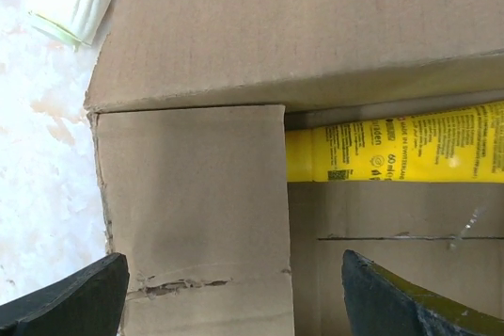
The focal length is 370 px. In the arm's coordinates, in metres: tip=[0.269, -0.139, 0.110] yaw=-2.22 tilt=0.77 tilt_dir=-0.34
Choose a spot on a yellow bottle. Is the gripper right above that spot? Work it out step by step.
Yellow bottle: pixel (471, 143)
Where the gripper would land: (236, 257)
Gap right in the image ~ 0.101 m
Gap up in the image ~ 0.048 m
Image right, in the arm's axes = (cos(yaw), sin(yaw)) = (cos(-2.22), sin(-2.22)) = (-0.605, -0.797)
Image up, in the arm's axes = (-sin(yaw), cos(yaw)) = (0.797, -0.605)
Move = gap right * image right + gap up * image up = 0.101 * (-0.605, -0.797) + 0.048 * (0.797, -0.605) = (-0.023, -0.110) m
Goal = tip + move = (0.269, -0.139) + (-0.023, -0.110) = (0.246, -0.249) m
Distance to move = sqrt((-0.023)**2 + (-0.110)**2) = 0.112 m
Lined up (within 0.02 m)? 0.112 >= 0.02, so no
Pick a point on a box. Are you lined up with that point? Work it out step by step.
Box: pixel (191, 173)
Where the gripper would land: (236, 257)
Gap right in the image ~ -0.018 m
Gap up in the image ~ 0.035 m
Image right, in the arm's axes = (cos(yaw), sin(yaw)) = (cos(-2.22), sin(-2.22)) = (-0.605, -0.797)
Image up, in the arm's axes = (-sin(yaw), cos(yaw)) = (0.797, -0.605)
Move = gap right * image right + gap up * image up = -0.018 * (-0.605, -0.797) + 0.035 * (0.797, -0.605) = (0.039, -0.007) m
Goal = tip + move = (0.269, -0.139) + (0.039, -0.007) = (0.308, -0.146) m
Distance to move = sqrt(0.039**2 + (-0.007)**2) = 0.040 m
Lined up (within 0.02 m)? 0.040 >= 0.02, so no
